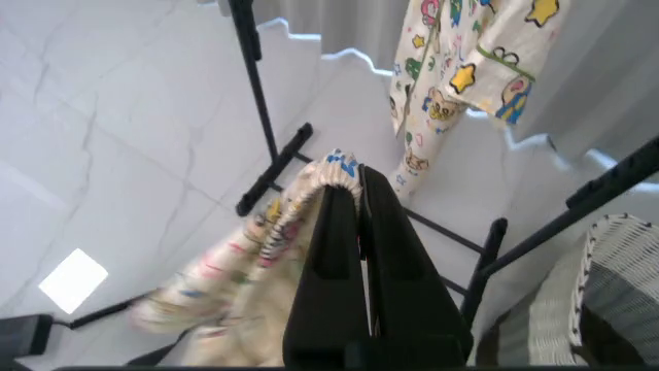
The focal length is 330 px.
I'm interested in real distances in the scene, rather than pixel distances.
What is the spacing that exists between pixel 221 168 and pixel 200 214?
17.7cm

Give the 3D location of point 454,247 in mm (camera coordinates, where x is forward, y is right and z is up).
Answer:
(999, 394, -193)

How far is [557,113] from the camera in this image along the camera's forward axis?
3.373 feet

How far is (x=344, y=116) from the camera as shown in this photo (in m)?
1.247

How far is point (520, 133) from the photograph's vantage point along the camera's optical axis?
1140mm

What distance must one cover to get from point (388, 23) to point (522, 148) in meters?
0.641

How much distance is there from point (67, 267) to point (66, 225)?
0.459 ft

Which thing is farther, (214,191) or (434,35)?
(214,191)

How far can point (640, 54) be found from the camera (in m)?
0.807

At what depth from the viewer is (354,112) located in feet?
4.120

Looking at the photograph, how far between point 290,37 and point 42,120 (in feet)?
3.285

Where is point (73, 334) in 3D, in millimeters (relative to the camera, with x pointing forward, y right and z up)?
(886, -666, -404)

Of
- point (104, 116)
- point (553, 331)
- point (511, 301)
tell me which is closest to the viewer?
point (553, 331)

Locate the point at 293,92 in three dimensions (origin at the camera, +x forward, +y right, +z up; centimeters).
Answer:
(131.1, -11.5, 35.6)

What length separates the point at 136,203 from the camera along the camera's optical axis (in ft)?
3.516

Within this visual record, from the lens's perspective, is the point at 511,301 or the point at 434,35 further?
the point at 511,301

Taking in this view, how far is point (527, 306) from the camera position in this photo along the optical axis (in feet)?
2.202

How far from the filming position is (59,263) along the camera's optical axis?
97.6 cm

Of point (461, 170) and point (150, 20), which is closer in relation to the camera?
point (461, 170)

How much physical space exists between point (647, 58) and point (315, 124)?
0.932m

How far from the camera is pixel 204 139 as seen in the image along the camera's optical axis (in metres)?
1.197

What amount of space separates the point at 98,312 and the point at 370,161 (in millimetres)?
924

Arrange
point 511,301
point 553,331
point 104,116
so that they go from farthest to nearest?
1. point 104,116
2. point 511,301
3. point 553,331
